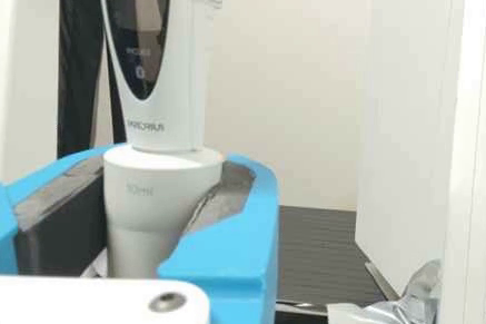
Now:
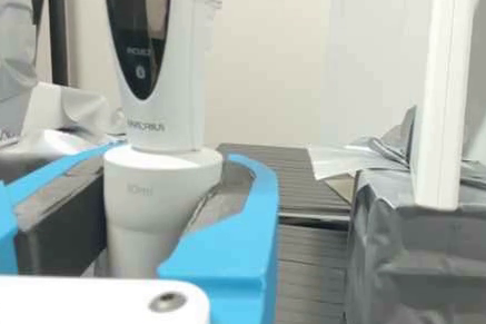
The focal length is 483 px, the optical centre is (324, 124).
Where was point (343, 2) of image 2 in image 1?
[377, 97]
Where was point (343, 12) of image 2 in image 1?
[377, 107]
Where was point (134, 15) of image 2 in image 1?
moved
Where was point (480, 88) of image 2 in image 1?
out of view
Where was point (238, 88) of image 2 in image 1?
[286, 128]
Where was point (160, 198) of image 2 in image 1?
moved
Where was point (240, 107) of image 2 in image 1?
[289, 146]
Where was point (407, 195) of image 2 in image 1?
out of view
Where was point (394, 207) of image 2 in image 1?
out of view
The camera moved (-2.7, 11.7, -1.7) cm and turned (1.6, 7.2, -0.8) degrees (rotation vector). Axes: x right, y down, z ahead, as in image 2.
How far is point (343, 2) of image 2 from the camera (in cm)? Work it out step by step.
In image 1: (377, 97)
Lens distortion: small
With the camera's turn undone = (377, 97) rotated by (-1.6, -7.2, 0.8) degrees = (316, 111)
Disparity in y = 111 - 2 = 109 px
Pixels from centre = 111 - 124 = -13 px
Depth = (focal length * move down - pixels from centre * move ahead) / disparity = (483 * 11.7 - (-13) * (-1.7)) / 109 = (5651.1 - 22.1) / 109 = 5629 / 109 = 51.6 cm
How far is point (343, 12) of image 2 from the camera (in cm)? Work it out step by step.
In image 1: (377, 107)
Lens distortion: small
With the camera's turn undone = (377, 107) rotated by (-1.6, -7.2, 0.8) degrees = (316, 121)
Disparity in y = 121 - 12 = 109 px
Pixels from centre = 121 - 124 = -3 px
Depth = (focal length * move down - pixels from centre * move ahead) / disparity = (483 * 11.7 - (-3) * (-1.7)) / 109 = (5651.1 - 5.1) / 109 = 5646 / 109 = 51.8 cm
